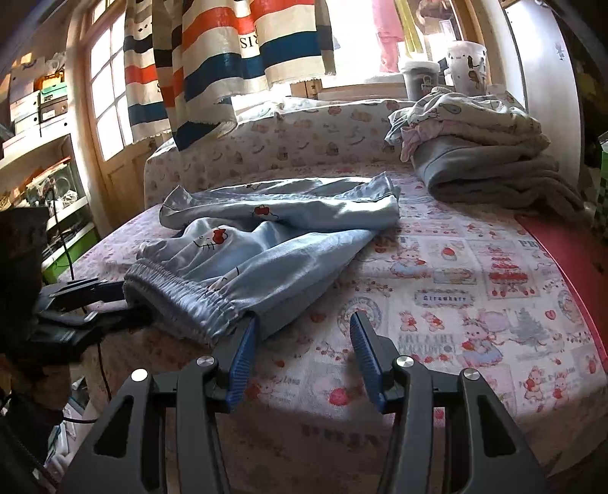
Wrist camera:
camera range to the printed sheet at pixel (x=456, y=304)	0.132 metres.
farther from camera (the surface at (x=336, y=149) vs the surface at (x=286, y=265))	The surface at (x=336, y=149).
distance from camera to the surface at (x=285, y=380)	0.114 metres.
